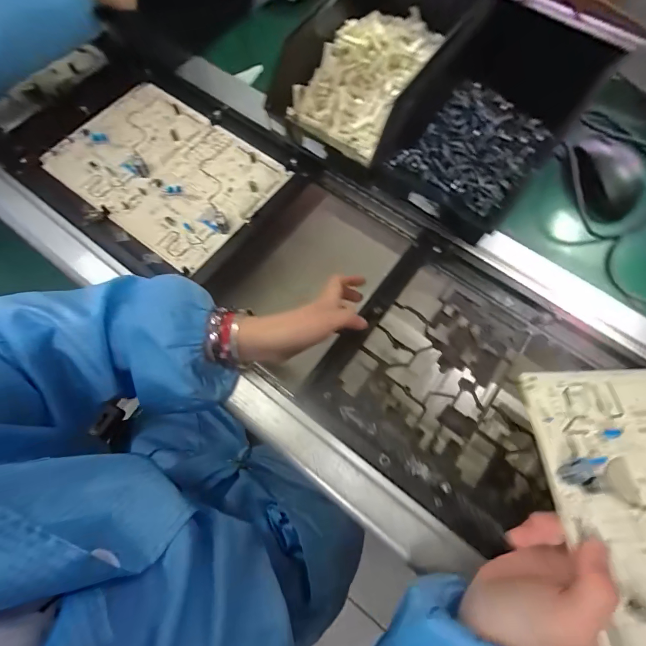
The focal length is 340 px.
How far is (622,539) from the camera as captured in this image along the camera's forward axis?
0.21 metres

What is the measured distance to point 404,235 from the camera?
0.47 metres

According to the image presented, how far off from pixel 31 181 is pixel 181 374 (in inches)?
14.71

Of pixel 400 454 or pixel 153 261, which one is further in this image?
pixel 153 261

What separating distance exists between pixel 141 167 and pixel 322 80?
26.3 centimetres

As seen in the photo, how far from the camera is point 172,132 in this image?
47.6 centimetres

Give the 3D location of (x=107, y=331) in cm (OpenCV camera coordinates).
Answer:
(-19.7, 0.7, 31.2)

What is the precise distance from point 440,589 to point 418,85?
44.5 centimetres

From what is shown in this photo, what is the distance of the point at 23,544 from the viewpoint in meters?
0.17

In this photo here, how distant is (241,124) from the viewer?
490 millimetres

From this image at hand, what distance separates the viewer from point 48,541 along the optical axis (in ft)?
0.58

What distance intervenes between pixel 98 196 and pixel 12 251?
36.5 cm

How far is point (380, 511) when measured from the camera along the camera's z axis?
0.32m

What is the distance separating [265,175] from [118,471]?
1.236 feet

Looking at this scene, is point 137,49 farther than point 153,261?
Yes

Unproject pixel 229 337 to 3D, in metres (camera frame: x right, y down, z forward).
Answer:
(-0.085, 0.013, 0.313)

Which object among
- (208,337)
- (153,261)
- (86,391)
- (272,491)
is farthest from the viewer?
(272,491)

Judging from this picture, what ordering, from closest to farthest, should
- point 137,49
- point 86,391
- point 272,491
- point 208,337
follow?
point 208,337, point 86,391, point 272,491, point 137,49

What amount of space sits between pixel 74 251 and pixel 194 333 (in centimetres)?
23.4

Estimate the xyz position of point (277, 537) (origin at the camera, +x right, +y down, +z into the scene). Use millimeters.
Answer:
(-57, 268, 428)

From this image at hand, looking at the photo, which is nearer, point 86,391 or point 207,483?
point 86,391

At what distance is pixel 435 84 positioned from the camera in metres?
0.35

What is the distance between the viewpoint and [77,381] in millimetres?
331
